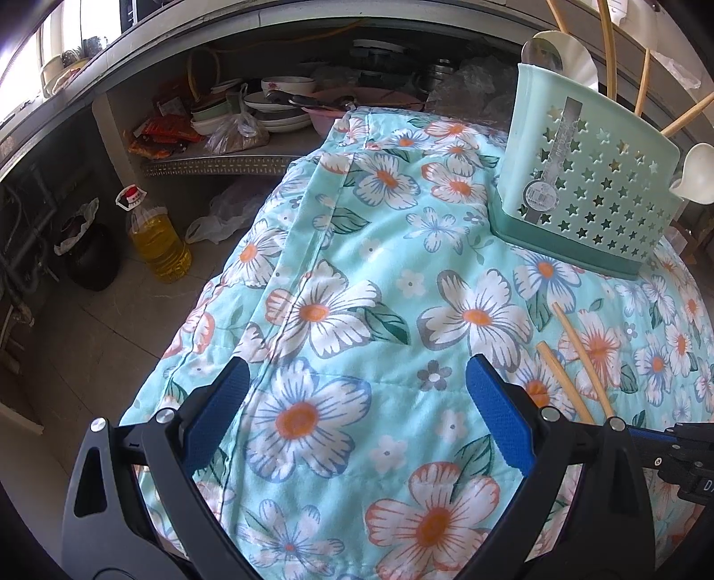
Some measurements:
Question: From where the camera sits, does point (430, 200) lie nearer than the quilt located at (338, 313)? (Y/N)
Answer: N.

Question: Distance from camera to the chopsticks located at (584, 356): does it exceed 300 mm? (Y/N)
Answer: N.

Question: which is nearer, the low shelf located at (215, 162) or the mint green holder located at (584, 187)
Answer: The mint green holder.

